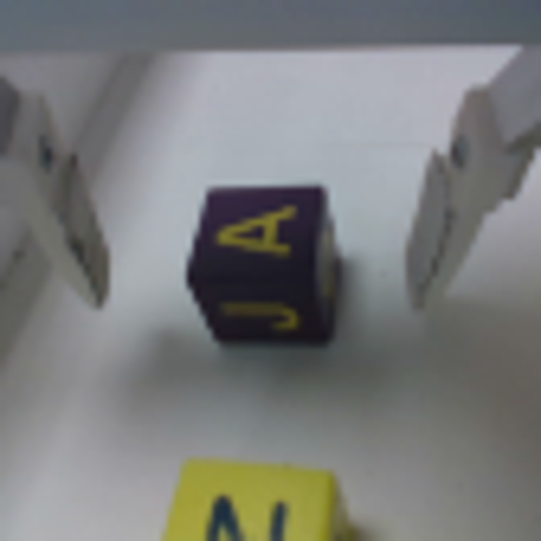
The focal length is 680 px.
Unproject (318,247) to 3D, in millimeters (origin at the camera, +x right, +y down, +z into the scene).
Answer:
(11, -6, 178)

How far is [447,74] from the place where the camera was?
265mm

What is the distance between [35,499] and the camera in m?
0.185

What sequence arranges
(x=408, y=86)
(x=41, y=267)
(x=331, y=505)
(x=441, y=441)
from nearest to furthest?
(x=331, y=505) → (x=441, y=441) → (x=41, y=267) → (x=408, y=86)

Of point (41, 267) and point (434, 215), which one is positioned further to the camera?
point (41, 267)

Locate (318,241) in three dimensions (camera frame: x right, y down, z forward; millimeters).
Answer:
(11, -8, 178)

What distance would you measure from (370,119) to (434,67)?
3.7 cm

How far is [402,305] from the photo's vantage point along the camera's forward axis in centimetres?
20.2

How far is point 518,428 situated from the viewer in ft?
0.566

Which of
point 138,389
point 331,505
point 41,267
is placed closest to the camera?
point 331,505

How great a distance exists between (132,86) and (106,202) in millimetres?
72

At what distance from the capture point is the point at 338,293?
0.687ft

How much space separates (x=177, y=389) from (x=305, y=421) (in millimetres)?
40

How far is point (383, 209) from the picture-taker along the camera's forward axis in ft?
0.748

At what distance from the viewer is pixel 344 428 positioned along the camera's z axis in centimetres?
18.1

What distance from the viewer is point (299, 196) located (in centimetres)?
18.7

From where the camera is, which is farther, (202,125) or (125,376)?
(202,125)

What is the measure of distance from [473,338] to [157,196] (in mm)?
127

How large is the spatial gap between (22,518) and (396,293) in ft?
0.399

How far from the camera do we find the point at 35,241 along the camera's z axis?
251mm

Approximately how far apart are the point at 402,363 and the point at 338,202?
6.7 centimetres

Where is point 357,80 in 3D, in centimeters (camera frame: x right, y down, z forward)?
(3.2, -7.7, 27.4)

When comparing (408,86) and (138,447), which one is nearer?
(138,447)
